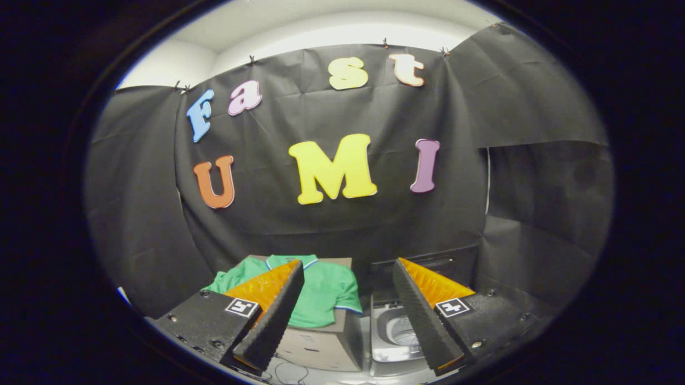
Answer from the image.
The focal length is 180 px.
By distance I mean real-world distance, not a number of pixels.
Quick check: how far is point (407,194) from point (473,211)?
~43.1 cm

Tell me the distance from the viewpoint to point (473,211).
It's roughly 80.9 cm from the lens.

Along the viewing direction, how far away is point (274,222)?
I'd say 91.4 cm.

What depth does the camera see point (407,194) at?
Looks like 86.6 cm.

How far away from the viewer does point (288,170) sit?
Its depth is about 85.3 cm.

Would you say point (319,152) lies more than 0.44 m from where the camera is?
Yep

